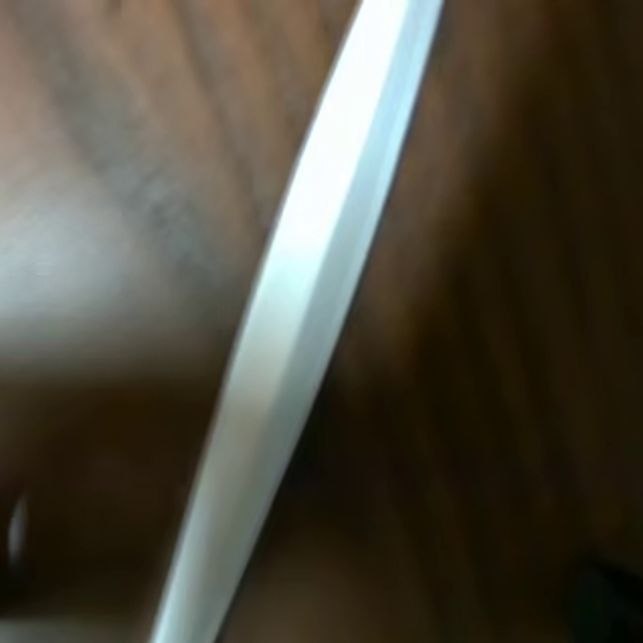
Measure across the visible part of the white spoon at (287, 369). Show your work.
Actual span ≈ 1.2 cm
Edge pixels: (235, 351), (321, 381)
Apparent span = √((321 − 235)² + (381 − 351)²) = 91 px
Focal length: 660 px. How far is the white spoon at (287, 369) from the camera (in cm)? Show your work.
Distance = focal length × actual span / apparent span = 660 × 1.2 / 91 = 8.7 cm
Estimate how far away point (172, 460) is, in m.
0.091
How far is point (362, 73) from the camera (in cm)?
7.6
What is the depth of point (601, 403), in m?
0.088
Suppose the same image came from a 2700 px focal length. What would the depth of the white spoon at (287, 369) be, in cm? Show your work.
Distance = focal length × actual span / apparent span = 2700 × 1.2 / 91 = 35.6 cm
